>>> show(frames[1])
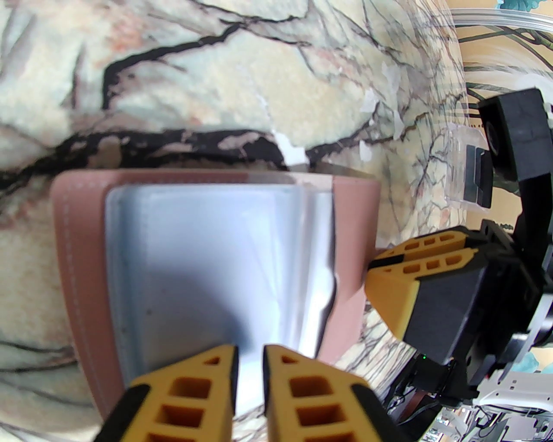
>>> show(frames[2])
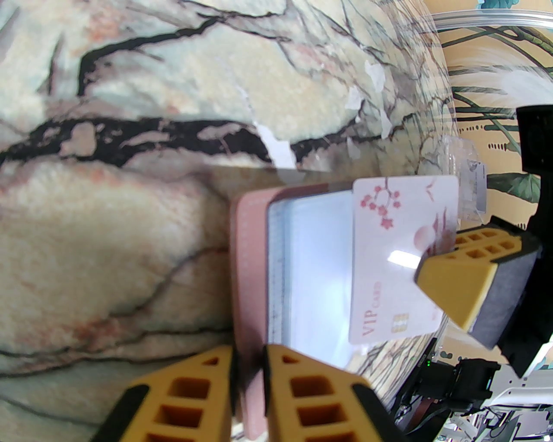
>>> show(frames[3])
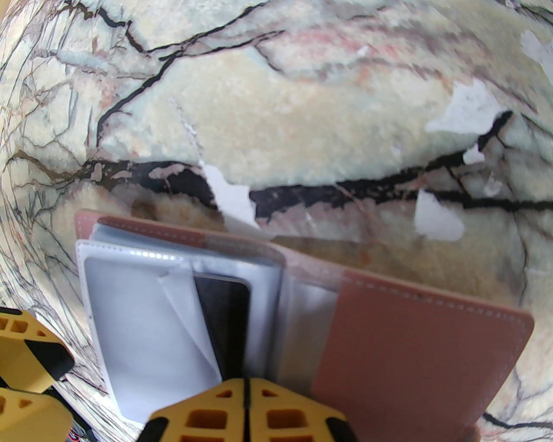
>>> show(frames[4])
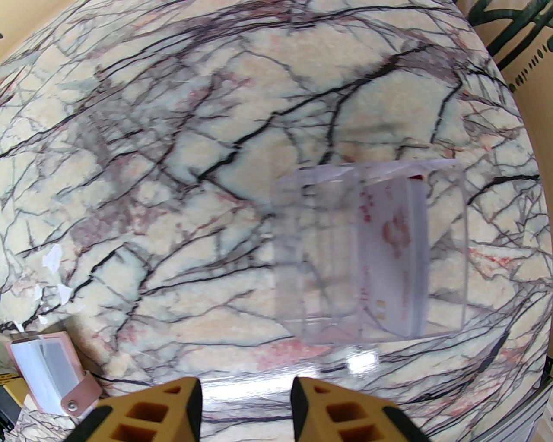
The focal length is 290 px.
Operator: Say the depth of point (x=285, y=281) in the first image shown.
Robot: I'd estimate 0.103 meters.
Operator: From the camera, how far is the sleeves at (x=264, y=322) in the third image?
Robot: The sleeves at (x=264, y=322) in the third image sits about 0.079 meters away.
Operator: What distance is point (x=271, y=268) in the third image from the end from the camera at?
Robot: Estimated at 0.086 meters.
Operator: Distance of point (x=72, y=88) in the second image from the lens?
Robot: Its depth is about 0.056 meters.
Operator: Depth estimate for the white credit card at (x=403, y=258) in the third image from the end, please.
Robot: The white credit card at (x=403, y=258) in the third image from the end sits about 0.116 meters away.
